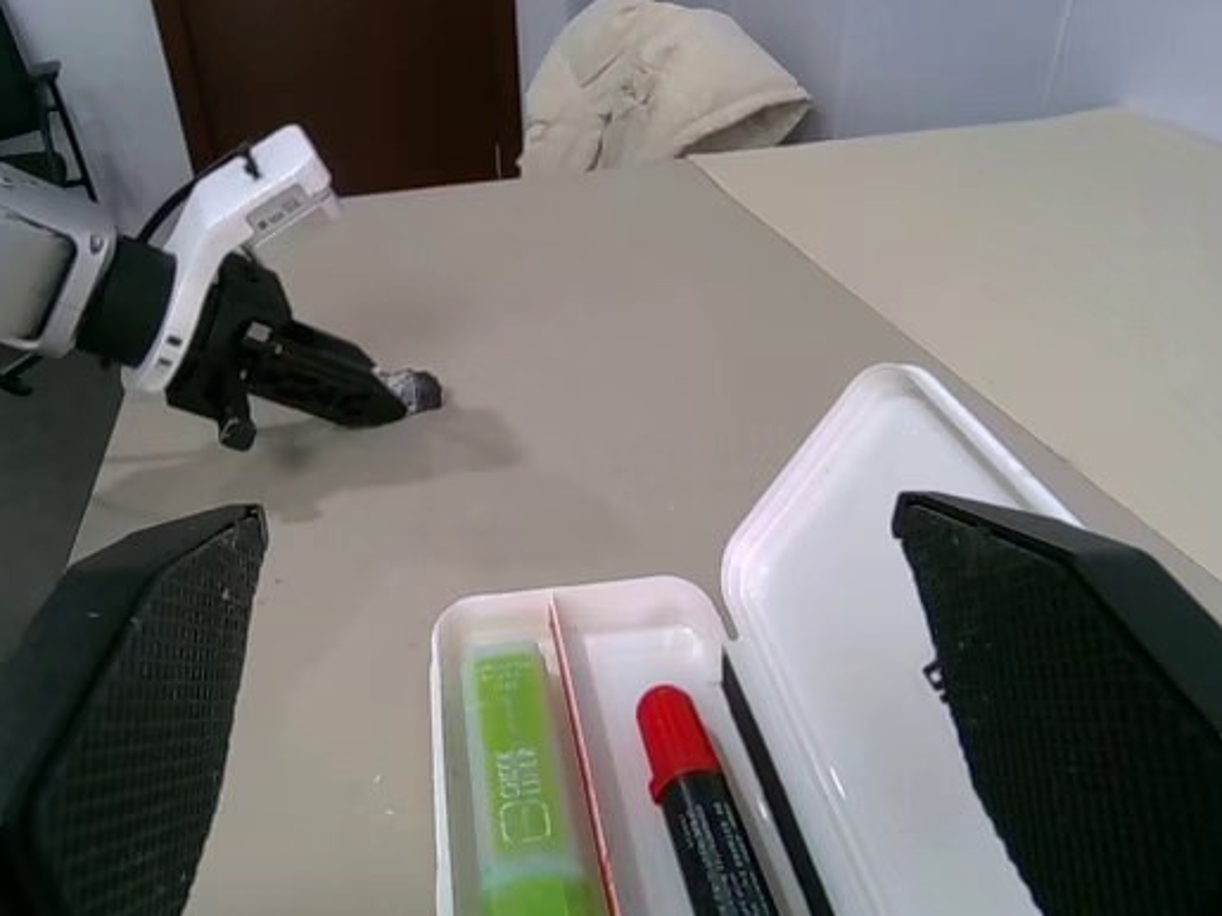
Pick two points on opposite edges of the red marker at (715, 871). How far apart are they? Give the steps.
Real span ~ 1.7 cm
Opposite edges: (686, 881), (753, 859)
Span in pixels = sqrt((753 - 686)**2 + (881 - 859)**2) = 71 px
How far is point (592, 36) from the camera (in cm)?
118.6
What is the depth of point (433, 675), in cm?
28.4
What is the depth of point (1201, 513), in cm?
35.4
